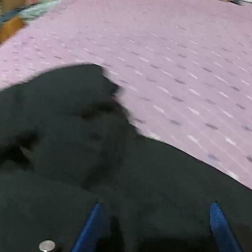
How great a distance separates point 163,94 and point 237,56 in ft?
0.78

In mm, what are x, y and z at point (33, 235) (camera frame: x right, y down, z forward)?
(-65, 71, 125)

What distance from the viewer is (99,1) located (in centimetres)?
94.2

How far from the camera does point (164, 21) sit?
2.072 feet

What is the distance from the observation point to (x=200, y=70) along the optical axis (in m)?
0.40

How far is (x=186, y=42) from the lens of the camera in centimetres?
49.8

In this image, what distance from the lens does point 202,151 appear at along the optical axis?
259 millimetres

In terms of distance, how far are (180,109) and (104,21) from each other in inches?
20.62

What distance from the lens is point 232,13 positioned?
72.0 centimetres

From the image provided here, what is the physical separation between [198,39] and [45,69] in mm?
382

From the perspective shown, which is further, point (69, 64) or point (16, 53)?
point (16, 53)

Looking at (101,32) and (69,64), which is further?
(101,32)

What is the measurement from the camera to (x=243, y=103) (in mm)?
318

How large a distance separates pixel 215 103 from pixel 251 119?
6.3 centimetres

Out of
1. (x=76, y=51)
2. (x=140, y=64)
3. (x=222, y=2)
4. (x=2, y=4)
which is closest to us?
(x=140, y=64)

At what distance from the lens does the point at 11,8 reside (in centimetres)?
149.9

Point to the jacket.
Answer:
(41, 141)

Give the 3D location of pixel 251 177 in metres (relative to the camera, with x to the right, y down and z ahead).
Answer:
(0.147, 0.059, 0.222)
